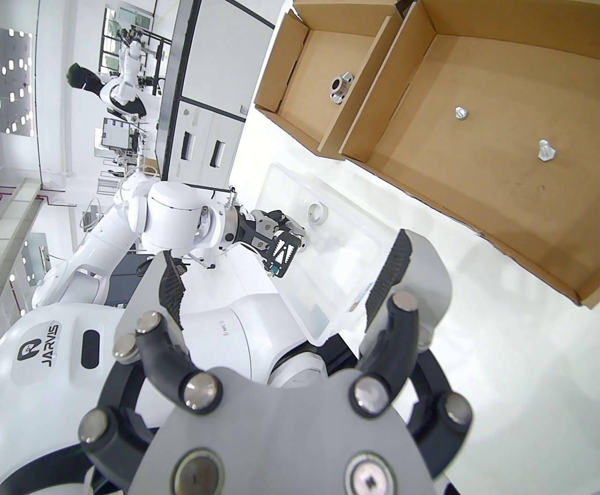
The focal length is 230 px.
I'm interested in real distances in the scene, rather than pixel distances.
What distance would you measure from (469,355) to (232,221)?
379mm

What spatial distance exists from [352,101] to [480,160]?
0.202m

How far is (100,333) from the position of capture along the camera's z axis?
0.365 meters

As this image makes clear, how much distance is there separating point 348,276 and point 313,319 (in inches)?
3.97

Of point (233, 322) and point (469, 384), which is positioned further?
point (233, 322)

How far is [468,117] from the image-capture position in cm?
26.5

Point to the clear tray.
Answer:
(281, 178)

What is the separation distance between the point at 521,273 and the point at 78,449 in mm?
577

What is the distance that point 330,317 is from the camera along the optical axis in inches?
17.58

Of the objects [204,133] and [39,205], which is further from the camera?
[39,205]

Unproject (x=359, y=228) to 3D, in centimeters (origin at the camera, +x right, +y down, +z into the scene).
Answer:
(12.7, -2.3, 39.7)

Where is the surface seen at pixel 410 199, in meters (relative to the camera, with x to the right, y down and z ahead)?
(0.184, -0.061, 0.326)

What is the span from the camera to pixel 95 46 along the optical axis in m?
3.909

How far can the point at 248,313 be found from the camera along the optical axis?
50.9 cm

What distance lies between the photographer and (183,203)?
1.025ft

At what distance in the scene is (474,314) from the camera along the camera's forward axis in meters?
0.261

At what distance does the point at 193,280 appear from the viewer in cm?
391.8

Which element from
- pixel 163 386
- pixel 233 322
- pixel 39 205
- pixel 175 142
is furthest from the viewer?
pixel 39 205
